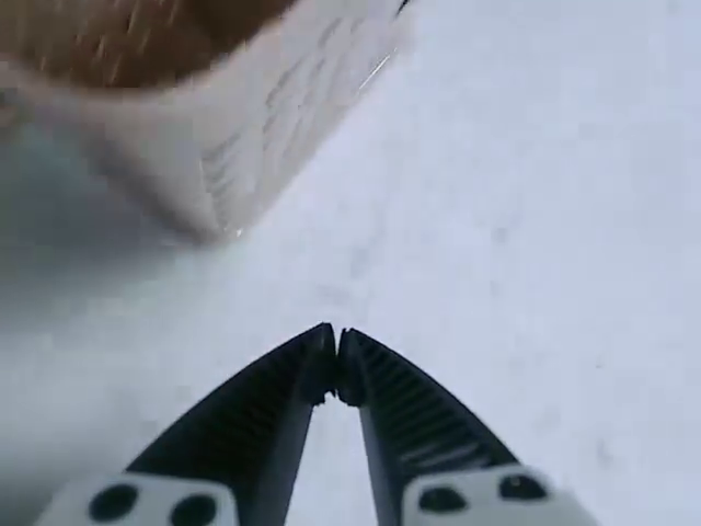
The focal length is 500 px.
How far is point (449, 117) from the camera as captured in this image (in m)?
0.241

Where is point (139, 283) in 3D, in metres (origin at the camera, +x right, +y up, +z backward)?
(-0.085, -0.011, -0.208)

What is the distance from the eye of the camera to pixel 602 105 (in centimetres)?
26.0

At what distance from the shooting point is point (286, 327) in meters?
0.219

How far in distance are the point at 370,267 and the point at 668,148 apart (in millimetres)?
178

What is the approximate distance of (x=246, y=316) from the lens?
21.6 cm

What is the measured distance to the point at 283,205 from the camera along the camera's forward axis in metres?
0.222

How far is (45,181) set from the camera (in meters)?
0.202

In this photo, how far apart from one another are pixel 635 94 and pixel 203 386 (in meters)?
0.262

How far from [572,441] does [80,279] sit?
0.774 feet

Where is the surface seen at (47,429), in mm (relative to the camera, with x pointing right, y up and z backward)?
(-117, -68, -197)

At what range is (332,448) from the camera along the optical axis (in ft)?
0.717

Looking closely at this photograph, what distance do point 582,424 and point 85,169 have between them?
0.837ft

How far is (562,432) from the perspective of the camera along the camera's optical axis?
0.242 meters
